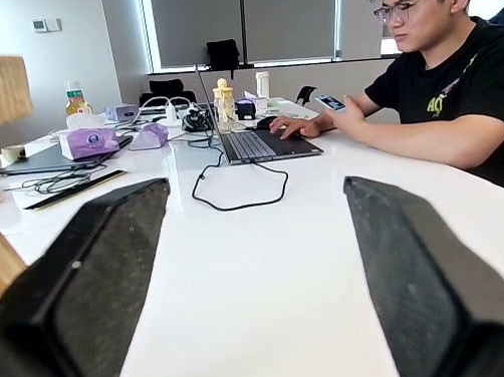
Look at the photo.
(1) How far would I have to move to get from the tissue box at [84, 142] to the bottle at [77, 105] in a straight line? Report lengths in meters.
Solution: approximately 0.173 meters
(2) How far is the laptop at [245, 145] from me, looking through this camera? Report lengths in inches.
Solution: approximately 32.8 inches
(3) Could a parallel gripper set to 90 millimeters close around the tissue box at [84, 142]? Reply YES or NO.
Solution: YES
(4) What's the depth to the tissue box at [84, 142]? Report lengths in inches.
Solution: approximately 29.7 inches
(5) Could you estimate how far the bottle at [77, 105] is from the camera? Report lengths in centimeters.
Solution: approximately 85.9 centimeters
